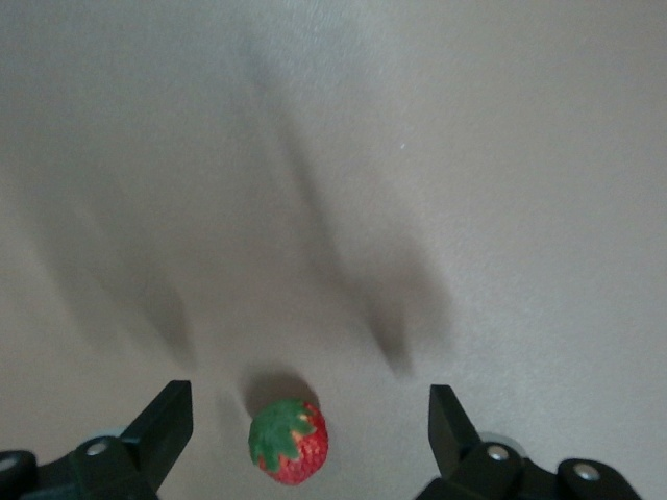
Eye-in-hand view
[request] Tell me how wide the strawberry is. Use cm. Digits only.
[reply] 3.0
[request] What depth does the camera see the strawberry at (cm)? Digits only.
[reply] 15.2
